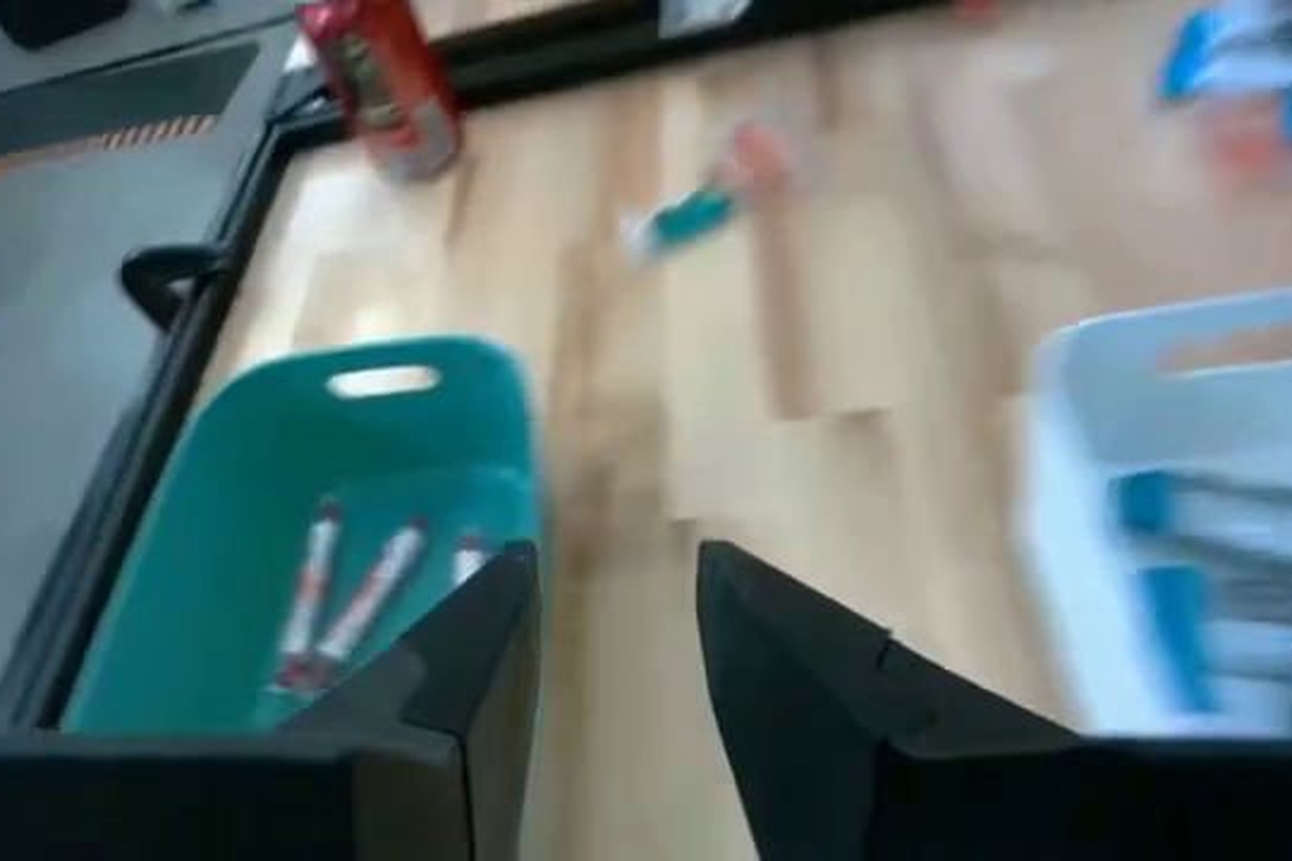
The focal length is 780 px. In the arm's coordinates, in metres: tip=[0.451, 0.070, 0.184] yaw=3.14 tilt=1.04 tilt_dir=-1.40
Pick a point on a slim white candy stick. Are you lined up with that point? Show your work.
Slim white candy stick: pixel (395, 560)
Going straight down, the gripper lands at: (747, 832)
Gap right in the picture ≈ -0.127 m
Gap up in the picture ≈ 0.109 m
Picture right, in the arm's axes = (cos(yaw), sin(yaw)) = (cos(3.14), sin(3.14)) = (-1.000, 0.002)
Picture up, in the arm's axes = (-sin(yaw), cos(yaw)) = (-0.002, -1.000)
Move = gap right × picture right + gap up × picture up = -0.127 × (-1.000, 0.002) + 0.109 × (-0.002, -1.000) = (0.127, -0.109) m
New position = tip + move = (0.451, 0.070) + (0.127, -0.109) = (0.578, -0.039) m
Distance to move = √(0.127² + (-0.109)²) = 0.167 m
Lined up (within 0.02 m)? 0.167 ≥ 0.02, so no
